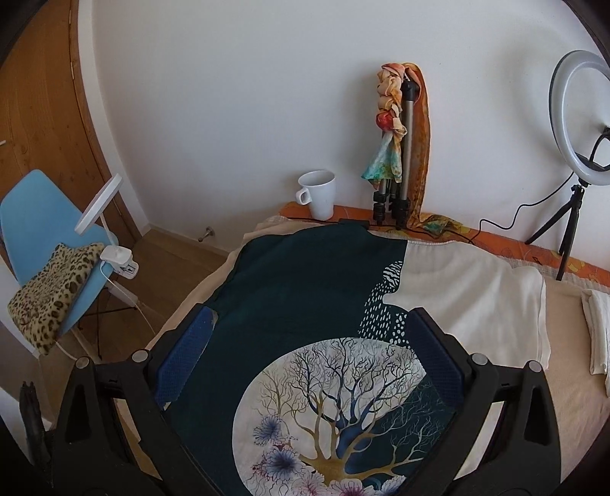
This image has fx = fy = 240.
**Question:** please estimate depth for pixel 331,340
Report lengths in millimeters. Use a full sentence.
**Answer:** Pixel 331,340 lies at roughly 301 millimeters from the camera.

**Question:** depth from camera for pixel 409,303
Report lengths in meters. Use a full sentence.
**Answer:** Pixel 409,303 appears at a camera distance of 0.324 meters.

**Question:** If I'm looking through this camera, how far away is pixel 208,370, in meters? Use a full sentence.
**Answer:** From the viewpoint of this photo, pixel 208,370 is 0.285 meters away.

